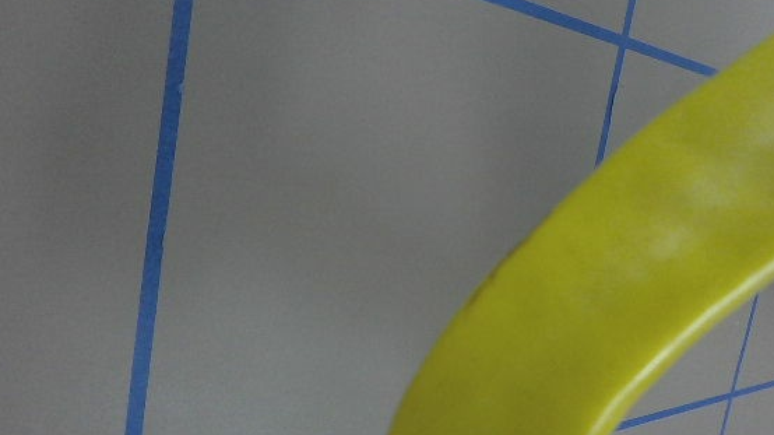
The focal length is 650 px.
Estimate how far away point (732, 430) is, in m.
0.91
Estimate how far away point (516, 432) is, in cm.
9.8
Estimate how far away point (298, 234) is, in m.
0.43
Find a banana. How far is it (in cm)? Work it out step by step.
Position in the image: (711, 203)
Opposite edges: (547, 217), (687, 348)
Size in pixels = √((687 − 547)² + (348 − 217)²) = 192 px
True size ≈ 2.9 cm
Depth = focal length × true size / size in pixels = 650 × 2.9 / 192 = 9.8 cm
